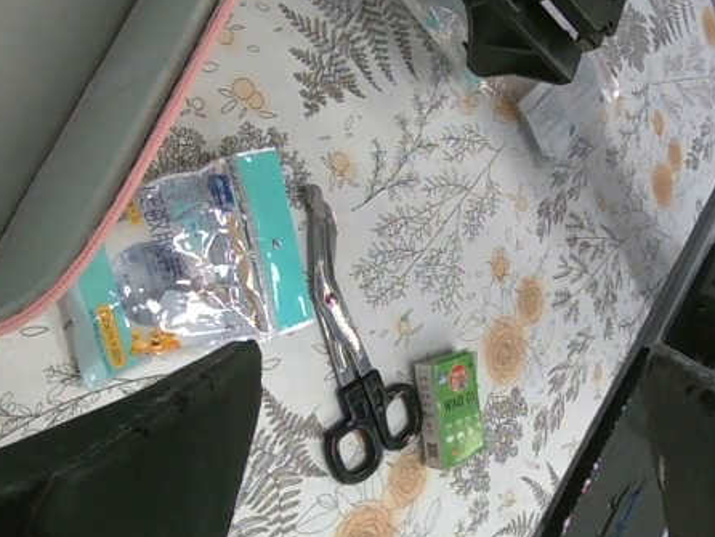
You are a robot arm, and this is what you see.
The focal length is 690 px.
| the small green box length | 60 mm |
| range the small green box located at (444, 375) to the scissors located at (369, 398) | 45 mm |
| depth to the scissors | 349 mm |
